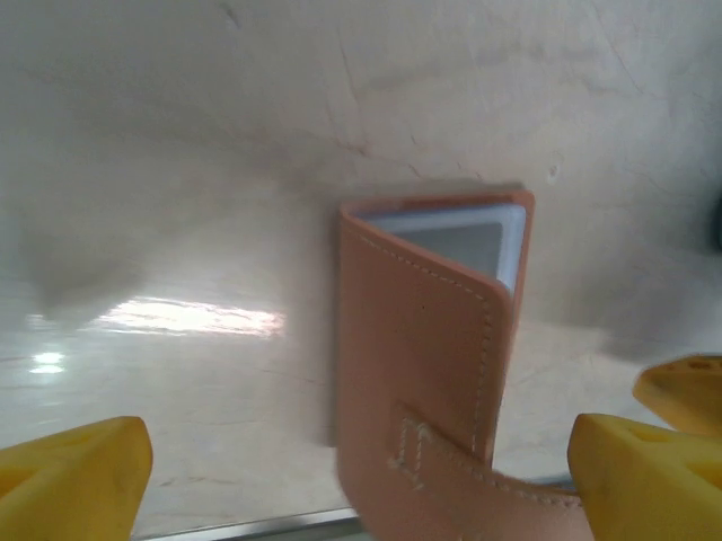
Prompt: The stitched leather near 426,326 closer than 2 cm to the fingertips? Yes or no?
Response: no

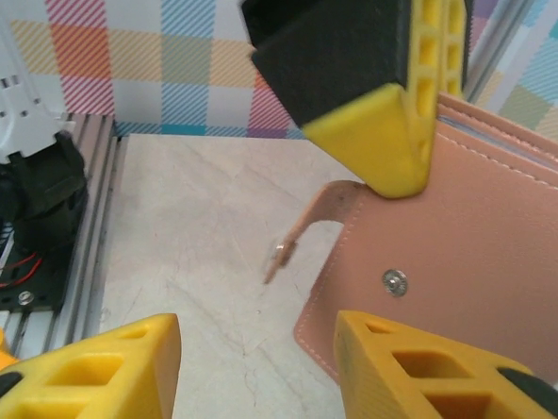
Prompt: The card holder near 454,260 closer than 10 cm to the fingertips? Yes or no?
Response: yes

